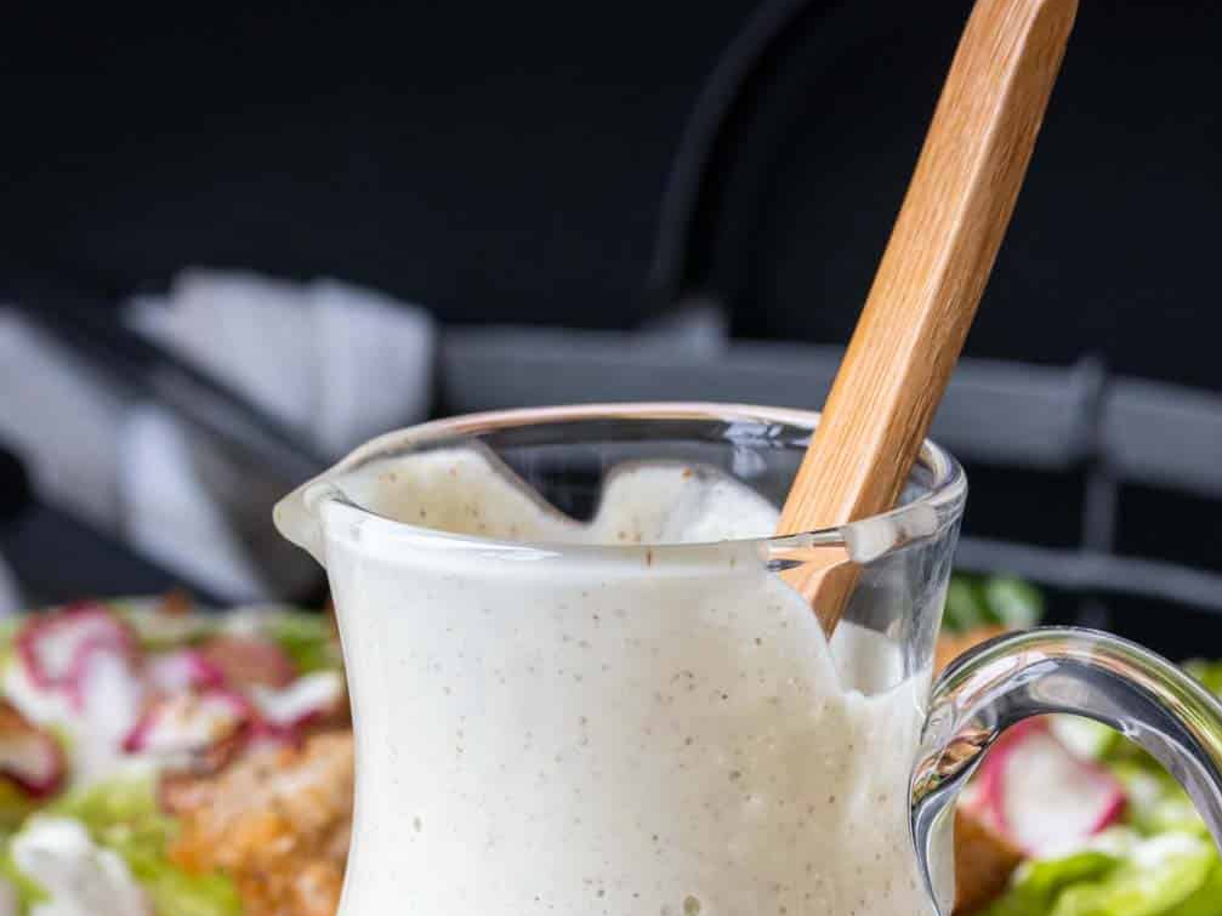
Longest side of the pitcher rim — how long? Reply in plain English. 64 millimetres end to end.
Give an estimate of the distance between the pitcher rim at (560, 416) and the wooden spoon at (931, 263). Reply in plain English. That's roughly 50 millimetres.
